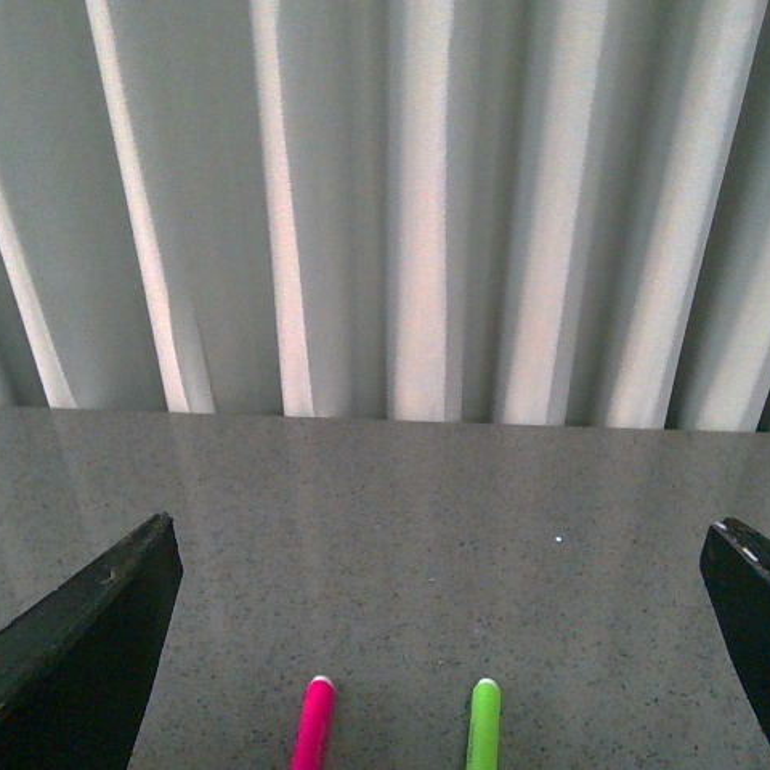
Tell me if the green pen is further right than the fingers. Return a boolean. true
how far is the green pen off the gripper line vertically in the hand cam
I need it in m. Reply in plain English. Should be 0.265m down.
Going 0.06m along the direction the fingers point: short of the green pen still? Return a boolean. true
